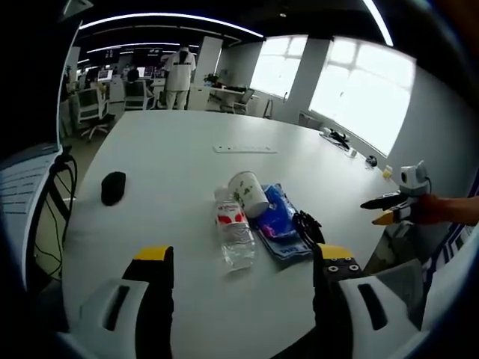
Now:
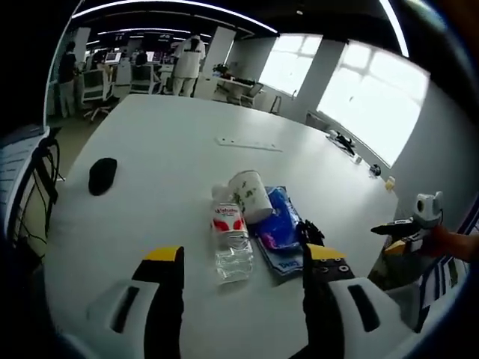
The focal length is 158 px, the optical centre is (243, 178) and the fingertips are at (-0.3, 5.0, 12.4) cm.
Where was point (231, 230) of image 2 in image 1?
[234, 222]
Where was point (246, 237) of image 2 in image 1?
[247, 227]
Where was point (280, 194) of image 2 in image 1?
[275, 190]
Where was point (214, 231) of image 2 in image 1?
[219, 226]
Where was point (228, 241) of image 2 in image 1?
[232, 232]
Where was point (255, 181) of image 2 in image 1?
[251, 180]
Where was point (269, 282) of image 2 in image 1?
[272, 267]
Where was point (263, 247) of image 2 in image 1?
[264, 237]
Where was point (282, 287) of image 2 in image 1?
[286, 272]
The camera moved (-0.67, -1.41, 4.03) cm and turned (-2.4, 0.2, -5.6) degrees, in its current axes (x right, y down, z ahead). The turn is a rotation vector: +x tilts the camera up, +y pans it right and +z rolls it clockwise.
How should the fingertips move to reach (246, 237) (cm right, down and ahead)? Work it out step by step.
Match in image 1: (247, 227)
Lens distortion: small
With the camera's turn undone = (247, 227) rotated by (2.4, -0.2, 5.6) degrees = (242, 220)
Disparity in y = 220 − 237 = -17 px
Pixels from centre = 220 − 178 = 42 px
Depth = (focal length × move down − pixels from centre × move ahead) / disparity = (158 × (-1.41) − 42 × 4.03) / (-17) = (-222.78 − 169.26) / (-17) = -392.04 / (-17) = 23.1 cm
Right of the camera ≈ 0.4 cm
Down from the camera ≈ 9.1 cm
Offset = (right, down, depth) − fingertips = (0.4, 9.1, 23.1) − (-0.3, 5.0, 12.4) = (0.7, 4.1, 10.7) cm
Between the fingers? no
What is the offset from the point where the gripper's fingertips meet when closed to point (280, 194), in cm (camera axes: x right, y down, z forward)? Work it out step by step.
Match in image 1: (275, 190)
Lens distortion: small
With the camera's turn undone = (275, 190) rotated by (2.4, -0.2, 5.6) degrees = (273, 186)
Disparity in y = 186 − 194 = -8 px, too small to triangulate
Depth by eye ≈ 32.4 cm
Right of the camera ≈ 7.7 cm
Down from the camera ≈ 3.4 cm
Offset = (right, down, depth) − fingertips = (7.7, 3.4, 32.4) − (-0.3, 5.0, 12.4) = (8.0, -1.6, 20.0) cm
Between the fingers? no
